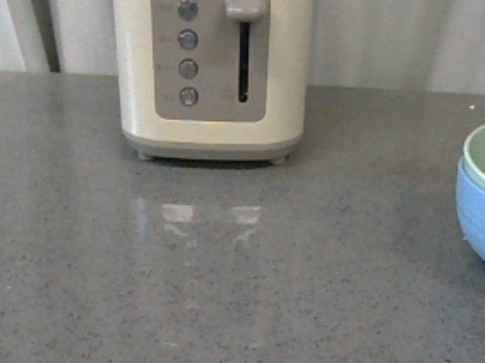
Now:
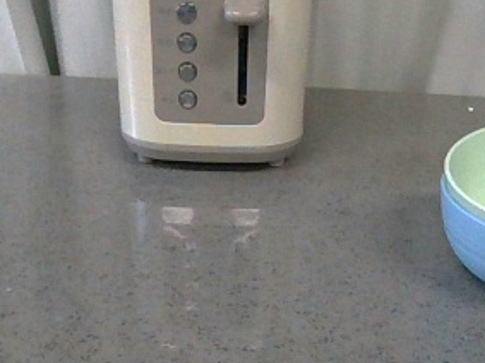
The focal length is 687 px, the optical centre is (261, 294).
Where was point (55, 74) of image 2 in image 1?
[55, 71]
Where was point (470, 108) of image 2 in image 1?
[471, 106]
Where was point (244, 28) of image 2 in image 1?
[245, 24]
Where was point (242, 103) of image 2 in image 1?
[243, 100]
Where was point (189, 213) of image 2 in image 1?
[190, 210]
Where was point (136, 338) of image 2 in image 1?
[137, 336]
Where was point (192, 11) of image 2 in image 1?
[194, 7]
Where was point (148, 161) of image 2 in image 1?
[148, 159]
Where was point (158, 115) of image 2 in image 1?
[159, 112]
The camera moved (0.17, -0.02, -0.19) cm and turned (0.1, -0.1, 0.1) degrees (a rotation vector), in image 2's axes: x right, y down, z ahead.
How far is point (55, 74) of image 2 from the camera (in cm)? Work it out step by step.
Same point in image 1: (55, 71)
Lens distortion: small
With the camera's turn undone = (55, 71) rotated by (-0.1, 0.1, -0.1) degrees = (56, 73)
Shift in x = 56 - 55 = 1 px, too small to triangulate
Estimated depth ~ 80.7 cm
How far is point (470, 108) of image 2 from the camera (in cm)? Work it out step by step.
Same point in image 1: (471, 106)
Lens distortion: small
With the camera's turn undone = (471, 106) rotated by (-0.1, 0.1, -0.1) degrees = (472, 107)
Shift in x = 472 - 470 = 2 px, too small to triangulate
Estimated depth ~ 74.2 cm
